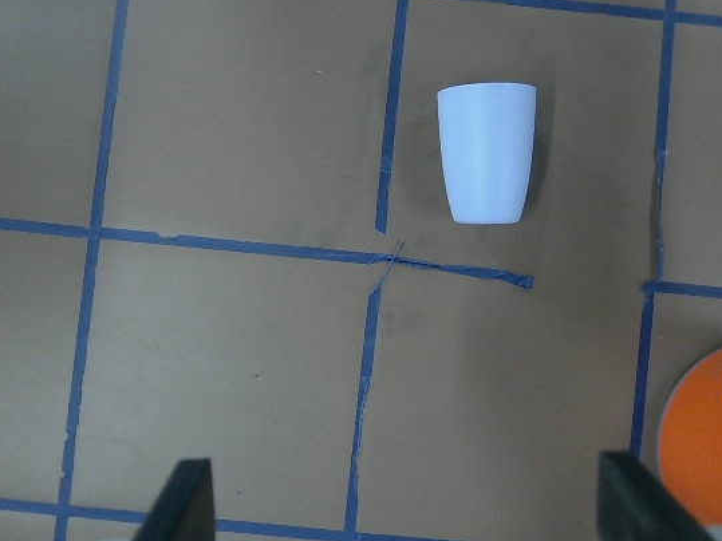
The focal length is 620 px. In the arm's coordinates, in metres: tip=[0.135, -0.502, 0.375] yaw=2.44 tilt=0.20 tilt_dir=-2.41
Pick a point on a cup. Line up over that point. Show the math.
Cup: pixel (484, 118)
Going straight down, the gripper lands at: (362, 352)
Error right in the image: about 0.095 m
Error up in the image: about 0.179 m
Image right, in the arm's axes = (cos(yaw), sin(yaw)) = (cos(2.44), sin(2.44)) = (-0.764, 0.645)
Image up, in the arm's axes = (-sin(yaw), cos(yaw)) = (-0.645, -0.764)
Move = error right * image right + error up * image up = 0.095 * (-0.764, 0.645) + 0.179 * (-0.645, -0.764) = (-0.188, -0.075) m
Target = tip + move = (0.135, -0.502) + (-0.188, -0.075) = (-0.053, -0.577) m
Distance to move = sqrt((-0.188)^2 + (-0.075)^2) = 0.202 m
Lined up before moving (within 0.02 m)? 0.202 >= 0.02, so no
